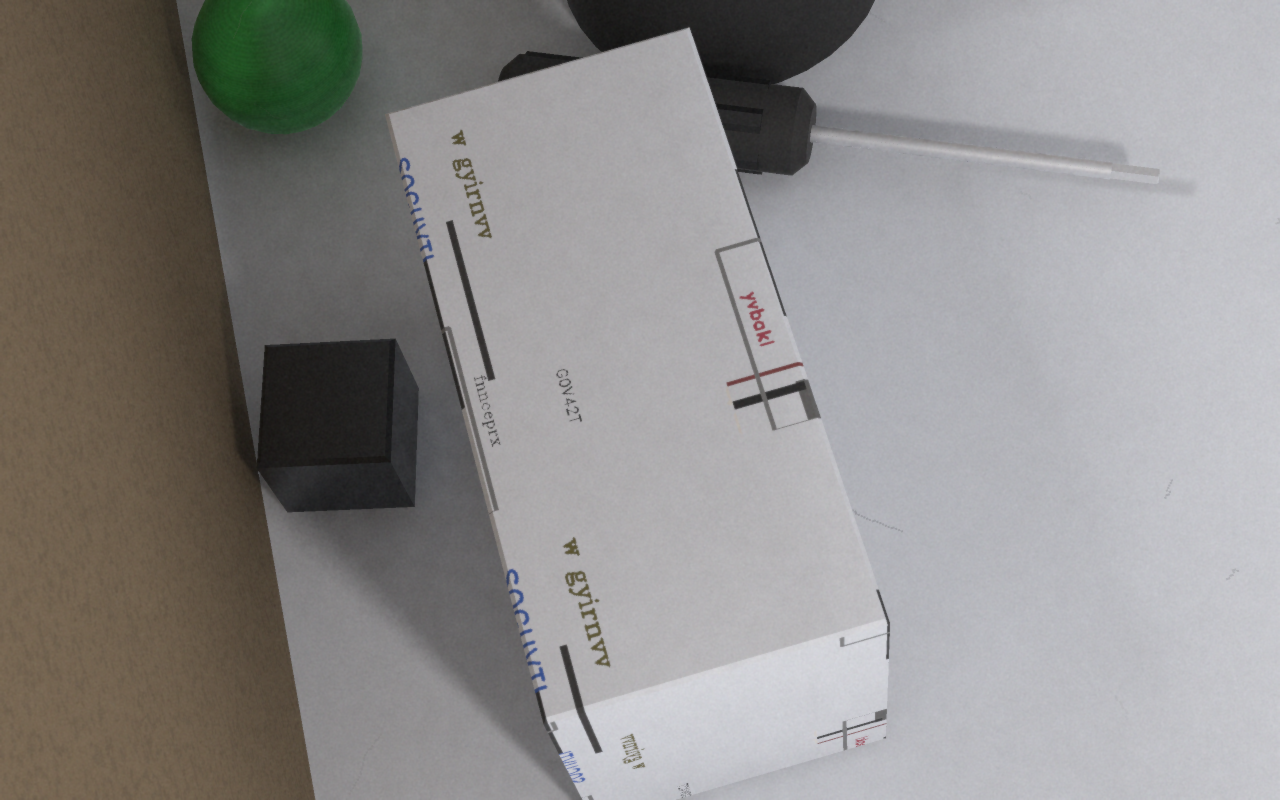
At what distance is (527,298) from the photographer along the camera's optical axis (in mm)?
385

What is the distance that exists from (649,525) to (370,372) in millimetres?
94

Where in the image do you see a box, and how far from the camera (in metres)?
[643,427], 0.373 metres

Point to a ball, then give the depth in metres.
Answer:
(277, 60), 0.462 metres

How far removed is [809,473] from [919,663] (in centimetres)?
7.9

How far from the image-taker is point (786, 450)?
1.208 feet

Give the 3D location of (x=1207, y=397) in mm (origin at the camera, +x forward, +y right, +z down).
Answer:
(446, 117, -1)

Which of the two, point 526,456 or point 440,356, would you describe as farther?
point 440,356

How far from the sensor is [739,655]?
13.96 inches

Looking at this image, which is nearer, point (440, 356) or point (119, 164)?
point (119, 164)

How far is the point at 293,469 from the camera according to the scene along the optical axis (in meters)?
0.432

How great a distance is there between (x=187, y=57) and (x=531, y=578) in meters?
0.199

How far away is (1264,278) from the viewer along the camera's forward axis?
456mm

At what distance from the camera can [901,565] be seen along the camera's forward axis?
0.438m

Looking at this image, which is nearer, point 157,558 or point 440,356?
point 157,558

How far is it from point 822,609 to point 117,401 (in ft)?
0.393

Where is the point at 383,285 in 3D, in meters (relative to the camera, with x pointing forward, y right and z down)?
(0.475, -0.056, -0.025)

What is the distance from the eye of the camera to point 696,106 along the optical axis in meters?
0.397

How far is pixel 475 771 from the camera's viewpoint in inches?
16.90
